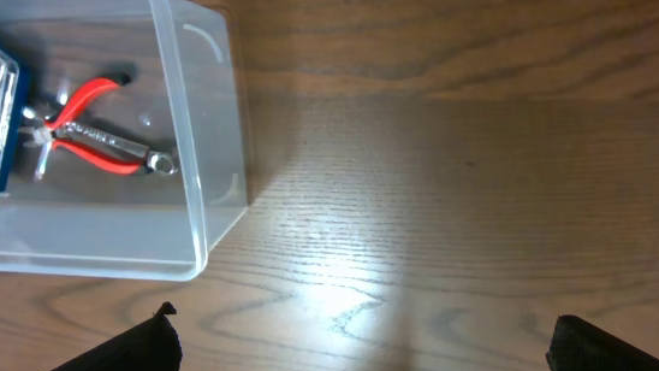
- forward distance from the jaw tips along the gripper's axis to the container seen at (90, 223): 24 cm.
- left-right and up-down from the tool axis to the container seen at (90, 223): Left by 25 cm; down by 9 cm.
